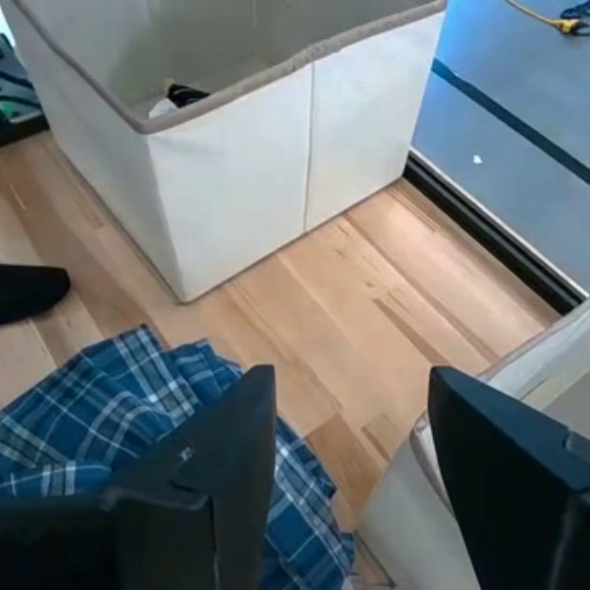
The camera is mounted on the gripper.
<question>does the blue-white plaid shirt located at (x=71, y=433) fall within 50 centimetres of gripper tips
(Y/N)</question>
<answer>Y</answer>
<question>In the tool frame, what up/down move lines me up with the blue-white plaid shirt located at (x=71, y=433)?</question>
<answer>down by 15.9 centimetres</answer>
